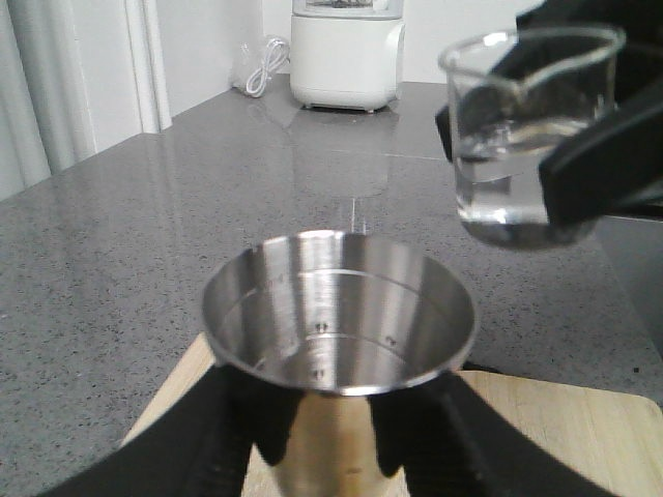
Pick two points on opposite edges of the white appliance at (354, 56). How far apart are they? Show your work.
True size ≈ 20.7 cm
Edge pixels: (289, 56), (400, 56)
Apparent size = 400 - 289 = 111 px
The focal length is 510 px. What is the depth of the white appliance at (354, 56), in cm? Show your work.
Depth = focal length · true size / apparent size = 510 · 20.7 / 111 = 95.1 cm
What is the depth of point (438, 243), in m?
0.50
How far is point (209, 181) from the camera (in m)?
0.63
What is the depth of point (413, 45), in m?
1.24
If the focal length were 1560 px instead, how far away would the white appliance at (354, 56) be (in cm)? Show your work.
Depth = focal length · true size / apparent size = 1560 · 20.7 / 111 = 290.9 cm
